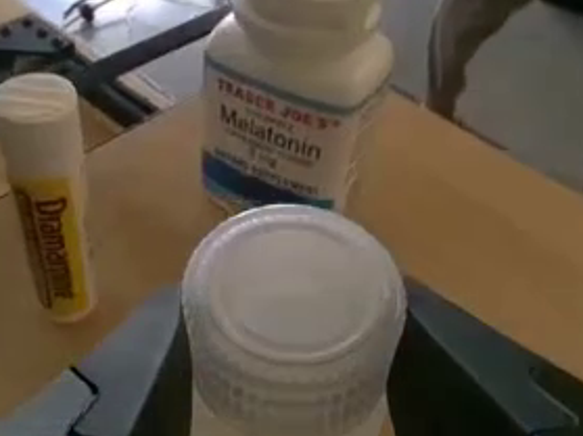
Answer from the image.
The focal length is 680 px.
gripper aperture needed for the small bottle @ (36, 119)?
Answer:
0.6 inches, roughly.
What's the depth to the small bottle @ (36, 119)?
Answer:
It's roughly 5.7 inches from the lens.
